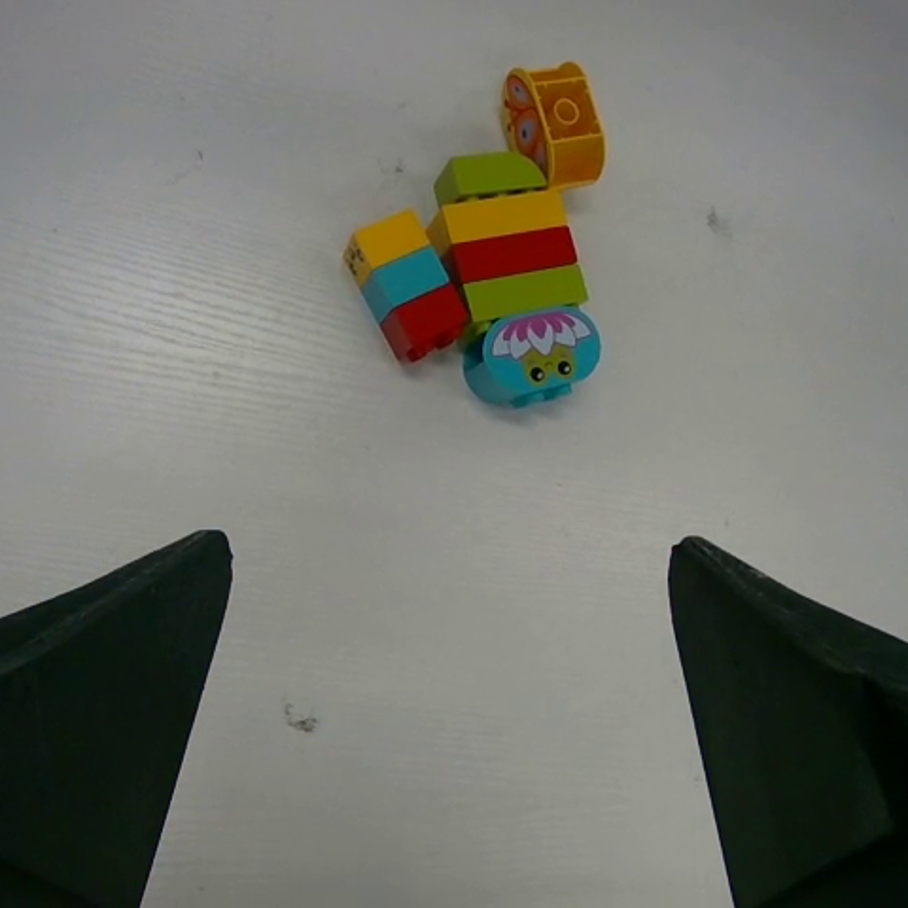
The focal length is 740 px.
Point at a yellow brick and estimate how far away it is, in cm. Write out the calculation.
Location: (392, 237)
Edges: (348, 265), (419, 221)
Size in pixels = sqrt((419 - 348)^2 + (265 - 221)^2) = 84 px
True size: about 3.9 cm
Depth = focal length * true size / size in pixels = 740 * 3.9 / 84 = 34.4 cm
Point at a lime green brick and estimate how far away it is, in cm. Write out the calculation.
Location: (502, 171)
Edges: (436, 183), (535, 166)
Size in pixels = sqrt((535 - 436)^2 + (183 - 166)^2) = 100 px
True size: about 4.9 cm
Depth = focal length * true size / size in pixels = 740 * 4.9 / 100 = 36.3 cm
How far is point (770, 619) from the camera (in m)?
0.098
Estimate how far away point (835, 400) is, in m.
0.448
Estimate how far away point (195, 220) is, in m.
0.337
